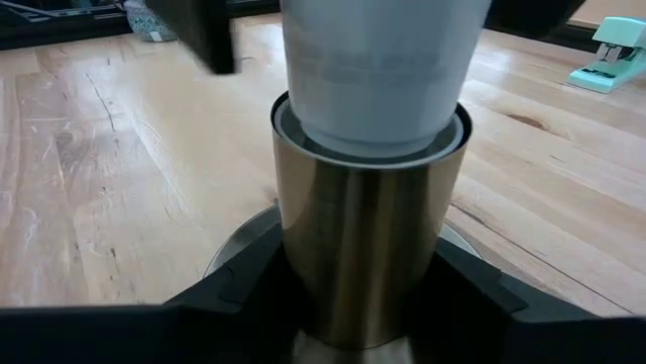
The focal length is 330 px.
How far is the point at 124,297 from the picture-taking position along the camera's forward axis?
0.120m

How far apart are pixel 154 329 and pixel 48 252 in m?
0.143

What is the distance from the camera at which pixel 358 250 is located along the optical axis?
6.7 cm

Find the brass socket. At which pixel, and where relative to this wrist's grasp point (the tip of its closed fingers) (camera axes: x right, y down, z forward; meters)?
(365,233), offset (-0.003, -0.009, -0.045)

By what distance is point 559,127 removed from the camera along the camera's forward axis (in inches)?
8.85

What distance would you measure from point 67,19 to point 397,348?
472mm

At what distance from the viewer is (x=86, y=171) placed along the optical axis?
0.591ft

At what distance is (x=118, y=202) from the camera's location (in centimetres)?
16.1

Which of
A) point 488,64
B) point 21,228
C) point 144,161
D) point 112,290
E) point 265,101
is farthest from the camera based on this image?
point 488,64

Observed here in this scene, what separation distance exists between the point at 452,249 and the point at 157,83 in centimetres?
27.9

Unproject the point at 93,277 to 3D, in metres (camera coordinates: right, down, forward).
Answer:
(-0.091, 0.037, 0.127)

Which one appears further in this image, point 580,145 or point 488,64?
point 488,64

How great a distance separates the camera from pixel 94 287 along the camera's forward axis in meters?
0.124

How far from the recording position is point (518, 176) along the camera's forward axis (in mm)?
181

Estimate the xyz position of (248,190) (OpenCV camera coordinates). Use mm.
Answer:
(-39, 4, 169)

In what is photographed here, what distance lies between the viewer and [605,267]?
133mm

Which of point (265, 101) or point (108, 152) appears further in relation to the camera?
point (265, 101)

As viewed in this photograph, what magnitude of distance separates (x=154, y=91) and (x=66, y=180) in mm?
117
